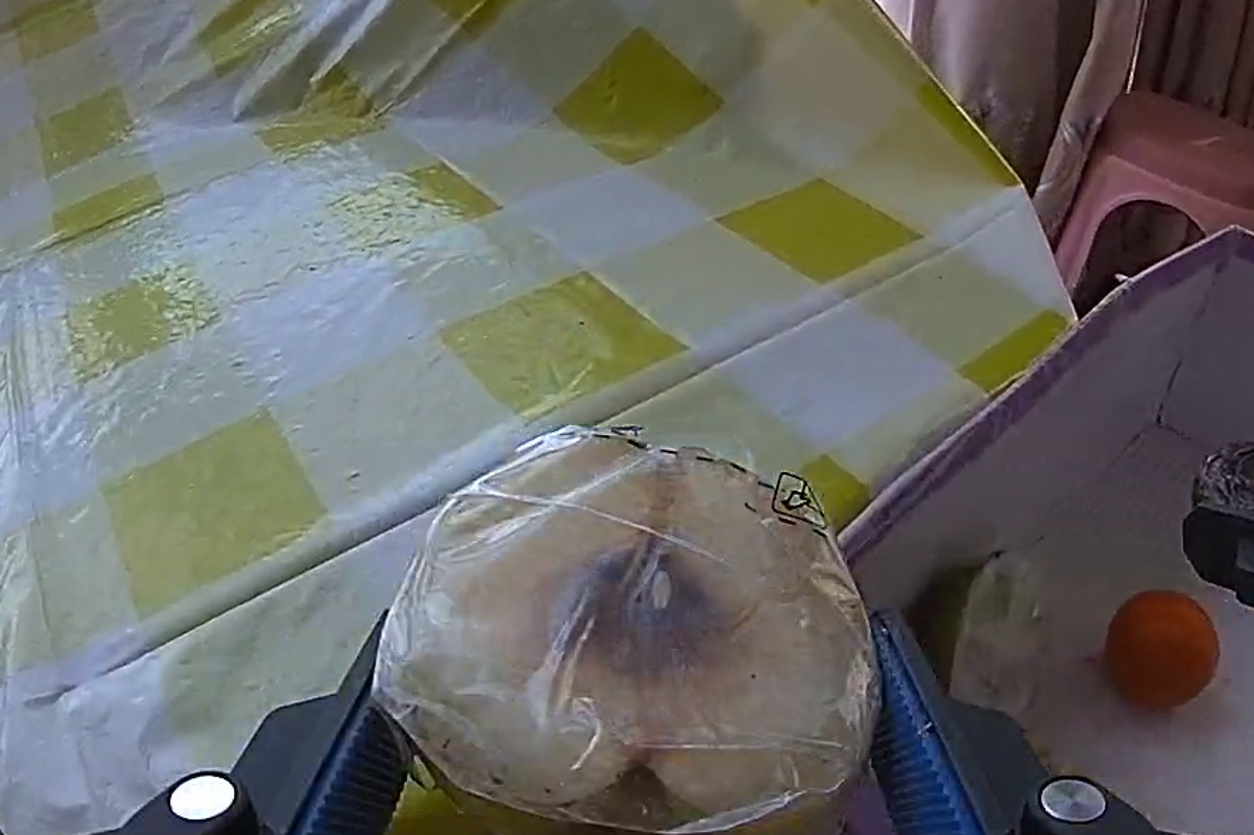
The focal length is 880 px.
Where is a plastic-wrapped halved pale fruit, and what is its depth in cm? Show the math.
Location: (623, 651)
Edges: (396, 596), (875, 716)
Size in the image = √((875 − 396)² + (716 − 596)²) = 494 px
True size ≈ 6.1 cm
Distance from the camera = focal length × true size / size in the image = 880 × 6.1 / 494 = 10.9 cm
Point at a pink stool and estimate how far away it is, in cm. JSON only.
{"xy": [1166, 152], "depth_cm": 97.5}
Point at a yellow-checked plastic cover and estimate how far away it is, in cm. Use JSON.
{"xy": [173, 210], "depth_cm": 34.0}
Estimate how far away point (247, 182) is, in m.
0.36
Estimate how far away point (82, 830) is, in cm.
14.3
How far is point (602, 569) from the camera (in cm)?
10.8
